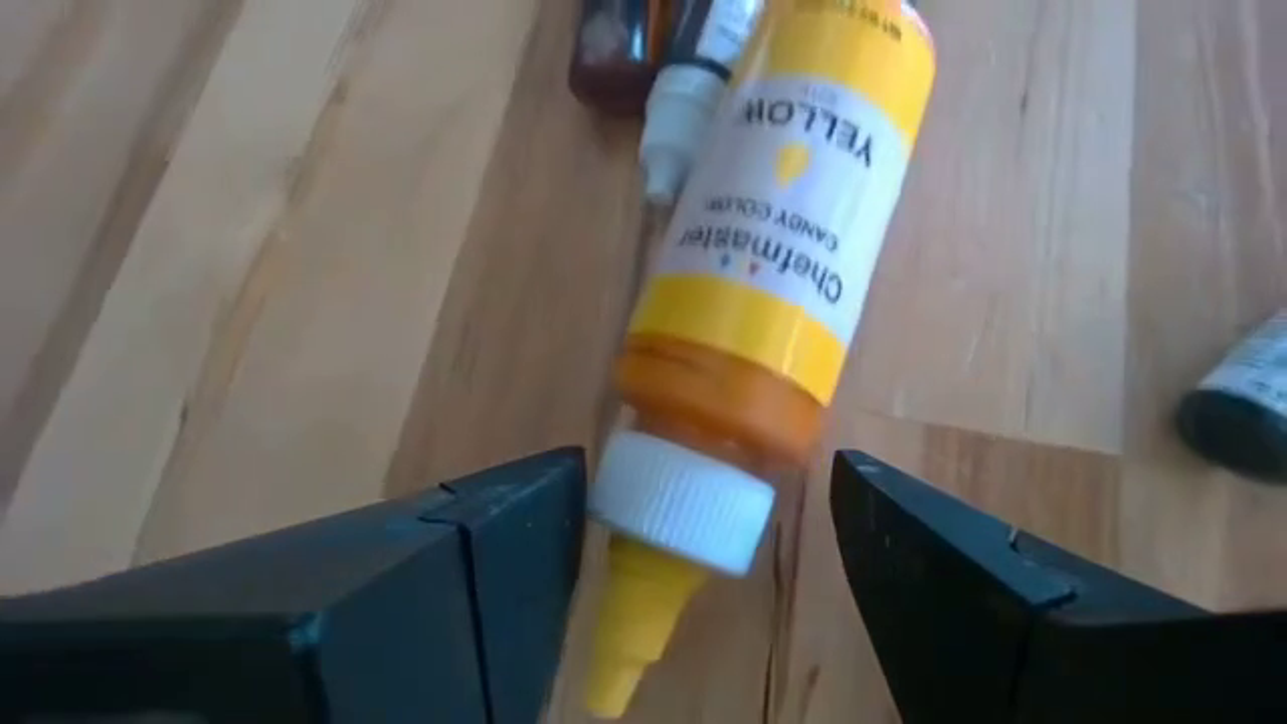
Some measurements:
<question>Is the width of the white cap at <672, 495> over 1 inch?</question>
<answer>no</answer>
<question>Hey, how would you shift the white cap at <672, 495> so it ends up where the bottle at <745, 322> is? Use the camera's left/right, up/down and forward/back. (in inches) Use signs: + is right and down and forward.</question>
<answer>(0, -1, 0)</answer>
